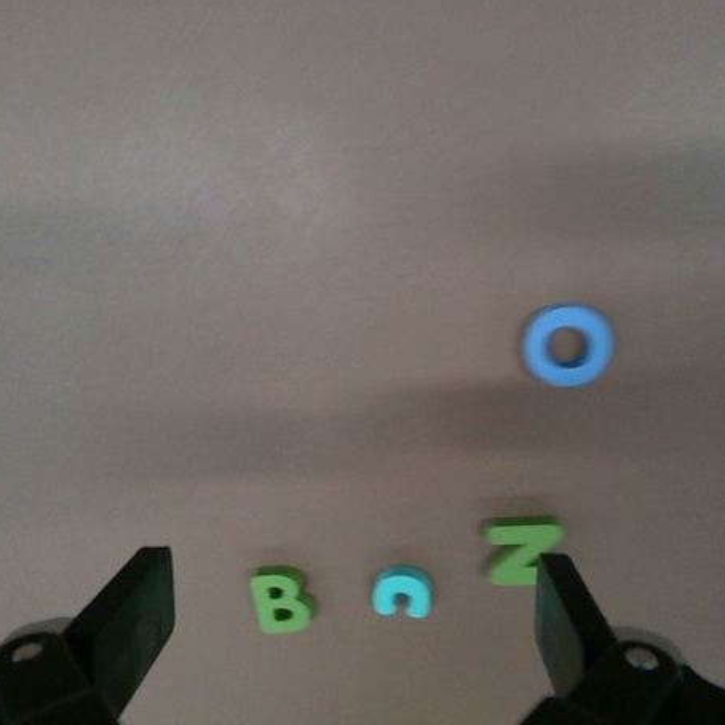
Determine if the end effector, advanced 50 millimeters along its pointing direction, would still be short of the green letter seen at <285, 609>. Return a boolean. True
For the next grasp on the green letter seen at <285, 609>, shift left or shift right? Left.
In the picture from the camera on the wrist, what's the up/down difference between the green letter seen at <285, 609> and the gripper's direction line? 76 millimeters down.
